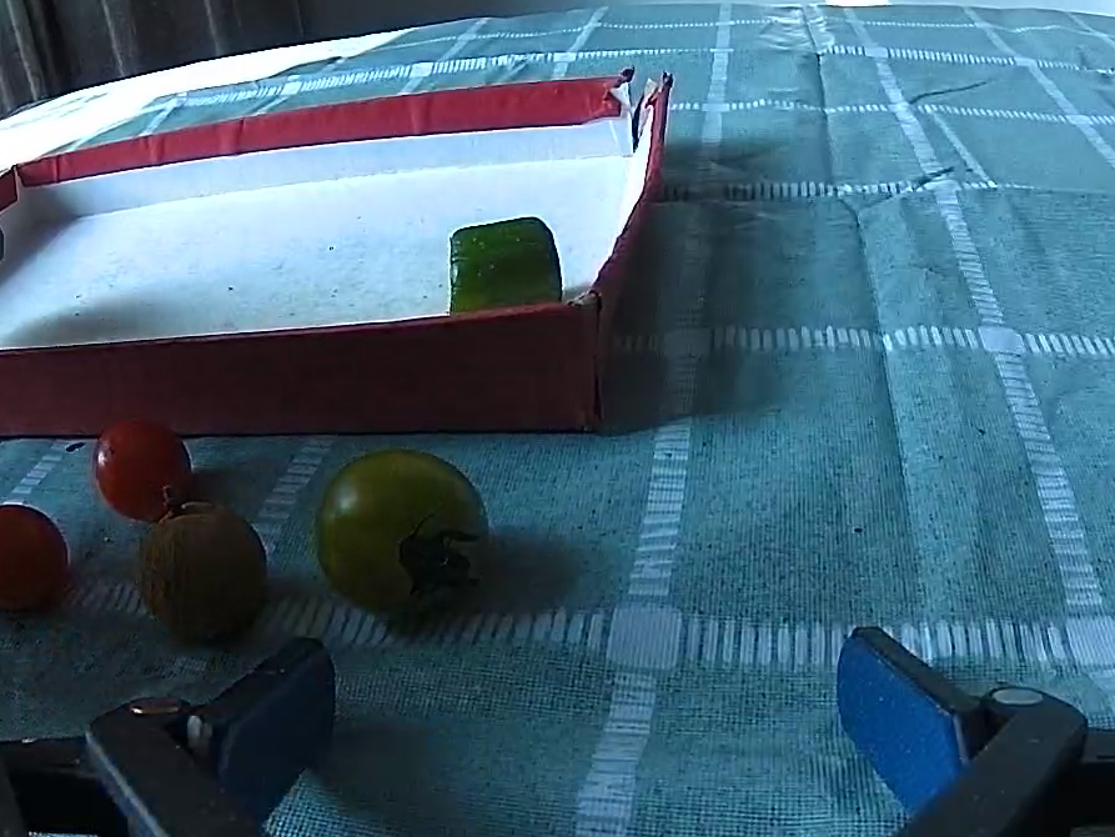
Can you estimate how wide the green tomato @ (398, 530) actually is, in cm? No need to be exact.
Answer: Looks like 3 centimetres.
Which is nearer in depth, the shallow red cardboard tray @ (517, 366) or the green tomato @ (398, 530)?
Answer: The nearer one is the green tomato.
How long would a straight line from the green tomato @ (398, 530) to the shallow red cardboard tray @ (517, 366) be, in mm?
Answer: Around 59 millimetres.
